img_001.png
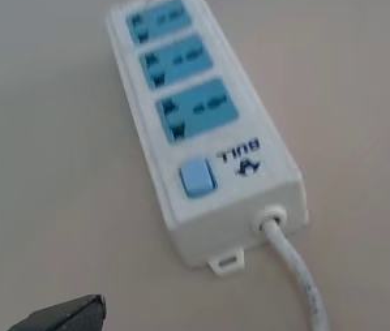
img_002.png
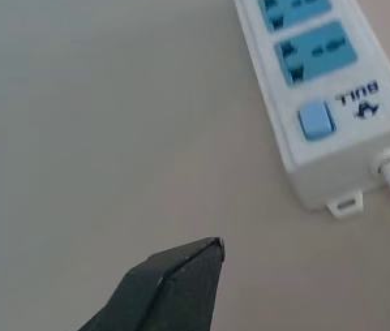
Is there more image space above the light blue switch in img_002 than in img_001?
No
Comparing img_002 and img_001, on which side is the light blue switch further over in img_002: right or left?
Right
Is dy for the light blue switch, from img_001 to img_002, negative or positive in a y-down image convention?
Negative
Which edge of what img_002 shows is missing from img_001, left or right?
Left
